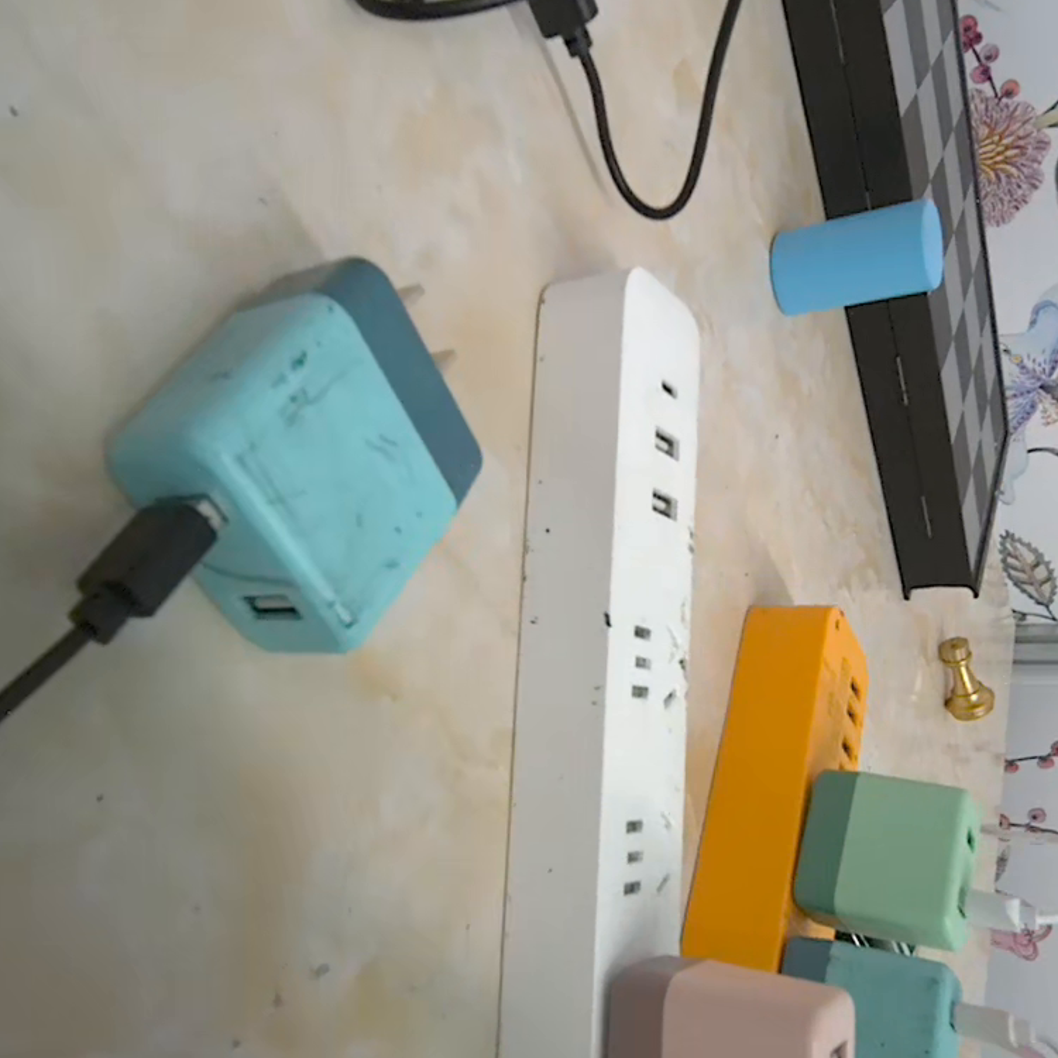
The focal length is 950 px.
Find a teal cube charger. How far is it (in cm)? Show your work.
Location: (886, 855)
Edge pixels: (800, 845), (973, 872)
Size in the image = sqrt((973 - 800)^2 + (872 - 845)^2) = 175 px
Actual size ≈ 4.8 cm
Distance = focal length * actual size / size in the image = 950 * 4.8 / 175 = 26.1 cm
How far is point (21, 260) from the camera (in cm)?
12.6
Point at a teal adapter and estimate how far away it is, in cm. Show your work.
Location: (302, 426)
Edge pixels: (206, 558), (432, 358)
Size in the image = sqrt((432 - 206)^2 + (558 - 358)^2) = 302 px
Actual size ≈ 4.6 cm
Distance = focal length * actual size / size in the image = 950 * 4.6 / 302 = 14.5 cm
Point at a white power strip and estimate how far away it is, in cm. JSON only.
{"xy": [594, 844], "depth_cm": 20.4}
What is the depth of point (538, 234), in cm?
23.0
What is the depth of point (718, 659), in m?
0.32
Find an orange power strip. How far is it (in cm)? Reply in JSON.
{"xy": [792, 732], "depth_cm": 30.3}
